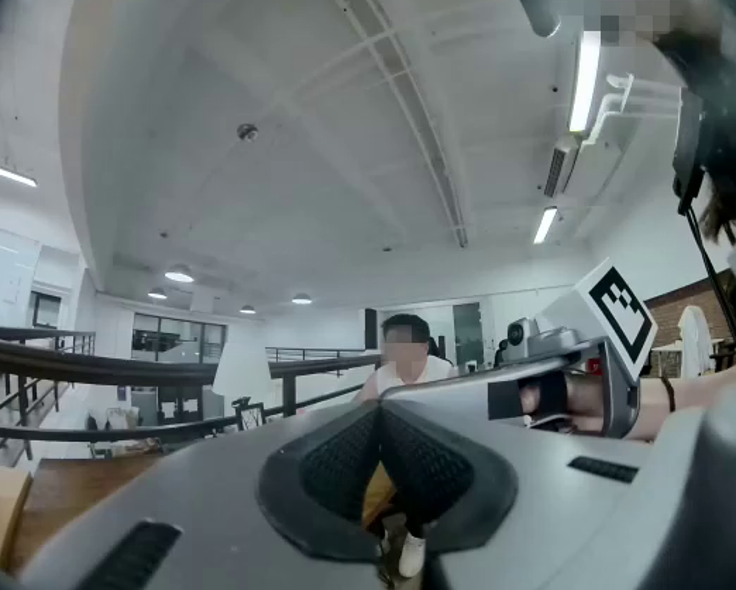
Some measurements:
Checking pixel [278, 202] against pixel [198, 411], the farther from the camera turns out to be pixel [198, 411].
The distance from the camera to pixel [277, 411] is 3 ft.
The direct distance between pixel [391, 203] and pixel [568, 250] works out to 12 ft.
Pixel [568, 250] is at a depth of 11 ft.
Looking through the camera, pixel [391, 203] is about 10 ft away.
The range from the camera to pixel [231, 213] is 10 ft.
Looking through the camera, pixel [370, 270] is about 16 ft away.
